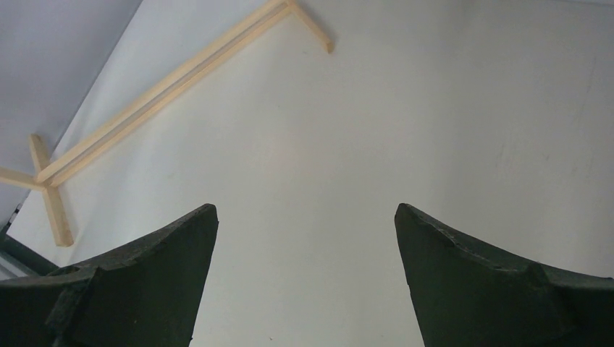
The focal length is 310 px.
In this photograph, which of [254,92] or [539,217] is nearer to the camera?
[539,217]

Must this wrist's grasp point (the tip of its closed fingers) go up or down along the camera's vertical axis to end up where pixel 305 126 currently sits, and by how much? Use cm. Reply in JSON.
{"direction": "up", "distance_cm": 9.7}

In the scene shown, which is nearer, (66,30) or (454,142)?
(454,142)

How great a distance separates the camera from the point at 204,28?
64.6cm

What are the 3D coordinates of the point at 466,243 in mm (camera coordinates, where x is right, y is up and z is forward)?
(48, -21, 95)

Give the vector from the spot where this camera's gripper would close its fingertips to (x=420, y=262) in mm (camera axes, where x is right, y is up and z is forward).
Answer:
(43, -16, -33)

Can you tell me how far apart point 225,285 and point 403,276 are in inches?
10.44

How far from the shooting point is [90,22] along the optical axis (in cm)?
70.2

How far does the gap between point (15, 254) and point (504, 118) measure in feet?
2.948

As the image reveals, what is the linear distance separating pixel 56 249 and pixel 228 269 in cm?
35.9

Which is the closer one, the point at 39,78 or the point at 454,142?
the point at 454,142

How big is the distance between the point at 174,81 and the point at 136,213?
0.827ft

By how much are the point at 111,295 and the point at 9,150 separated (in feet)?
2.686

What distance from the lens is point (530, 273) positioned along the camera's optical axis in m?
0.069

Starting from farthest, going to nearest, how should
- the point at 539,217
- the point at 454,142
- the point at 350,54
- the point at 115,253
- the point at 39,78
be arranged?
the point at 39,78 → the point at 350,54 → the point at 454,142 → the point at 539,217 → the point at 115,253

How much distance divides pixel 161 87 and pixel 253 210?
0.298 m

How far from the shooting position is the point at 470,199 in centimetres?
43.0

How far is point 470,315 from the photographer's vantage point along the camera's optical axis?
0.267 ft

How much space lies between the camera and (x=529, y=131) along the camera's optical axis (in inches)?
17.15

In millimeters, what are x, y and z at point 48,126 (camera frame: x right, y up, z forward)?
(-583, 106, 690)

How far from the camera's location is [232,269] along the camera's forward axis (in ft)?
1.589

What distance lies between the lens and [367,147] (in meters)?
0.487

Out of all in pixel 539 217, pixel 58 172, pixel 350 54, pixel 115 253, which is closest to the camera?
pixel 115 253

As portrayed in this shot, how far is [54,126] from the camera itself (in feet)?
2.278

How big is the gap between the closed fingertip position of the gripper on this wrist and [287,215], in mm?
343

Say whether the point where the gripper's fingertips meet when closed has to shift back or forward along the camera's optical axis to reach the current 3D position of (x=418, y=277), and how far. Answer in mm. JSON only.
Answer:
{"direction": "back", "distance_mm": 30}

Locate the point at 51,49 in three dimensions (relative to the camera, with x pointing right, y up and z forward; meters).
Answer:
(-0.546, 0.263, 0.652)
